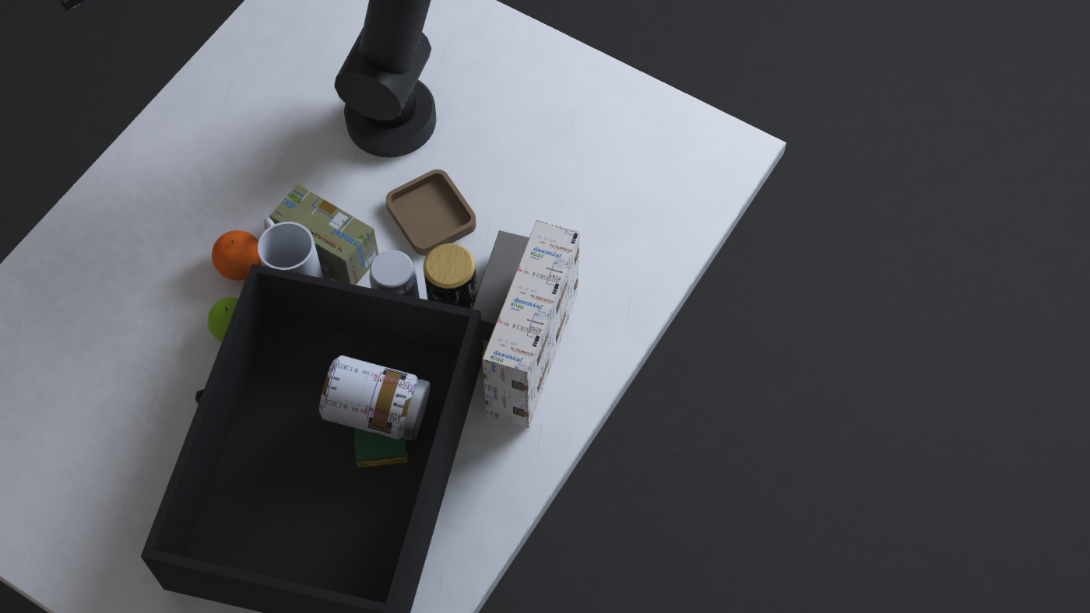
**Question:** If you measured straight from the box at 331,234 to the tray at 430,211 with a ruler, what would you get? Answer in a sentence.
**Answer:** They're about 0.16 m apart.

**Question:** The surface at 795,142 is how far from the jar at 374,398? Answer in a sentence.
**Answer:** The distance is about 1.67 m.

**Question:** Next, the distance between the surface at 859,587 and the surface at 841,218. Answer in a sentence.
**Answer:** I'd say 0.80 m.

